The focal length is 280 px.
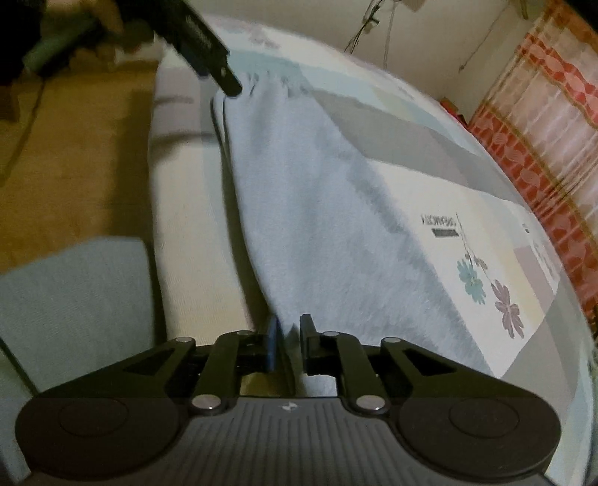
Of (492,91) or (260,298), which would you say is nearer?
(260,298)

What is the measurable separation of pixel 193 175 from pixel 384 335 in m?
0.21

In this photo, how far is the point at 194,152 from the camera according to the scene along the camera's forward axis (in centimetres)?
25.2

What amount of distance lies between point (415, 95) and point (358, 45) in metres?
0.87

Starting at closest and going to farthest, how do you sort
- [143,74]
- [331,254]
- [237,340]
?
[237,340]
[331,254]
[143,74]

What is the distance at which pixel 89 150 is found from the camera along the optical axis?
2.559 ft

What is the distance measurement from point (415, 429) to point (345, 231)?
0.733ft

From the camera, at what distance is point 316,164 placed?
303 millimetres

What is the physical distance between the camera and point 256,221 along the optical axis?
216 mm

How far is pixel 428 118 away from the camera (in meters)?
0.79

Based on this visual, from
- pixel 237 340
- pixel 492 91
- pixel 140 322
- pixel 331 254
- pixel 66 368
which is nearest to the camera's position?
pixel 237 340

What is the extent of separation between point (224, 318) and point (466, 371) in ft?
0.48

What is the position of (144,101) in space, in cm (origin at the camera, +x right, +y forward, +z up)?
(-69.2, 104.0, 73.5)

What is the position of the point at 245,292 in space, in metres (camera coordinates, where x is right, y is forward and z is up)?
(-0.032, 0.193, -0.026)

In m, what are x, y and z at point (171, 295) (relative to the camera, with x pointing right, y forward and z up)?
(-0.079, 0.172, -0.026)

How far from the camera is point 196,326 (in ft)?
0.55

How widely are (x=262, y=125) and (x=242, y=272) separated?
0.599 feet

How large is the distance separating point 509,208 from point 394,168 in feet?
1.94

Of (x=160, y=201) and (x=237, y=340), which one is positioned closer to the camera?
(x=237, y=340)

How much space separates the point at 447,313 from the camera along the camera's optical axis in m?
0.26

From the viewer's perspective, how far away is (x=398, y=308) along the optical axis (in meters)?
0.23

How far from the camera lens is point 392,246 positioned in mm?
276

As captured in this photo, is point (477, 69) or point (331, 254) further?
point (477, 69)
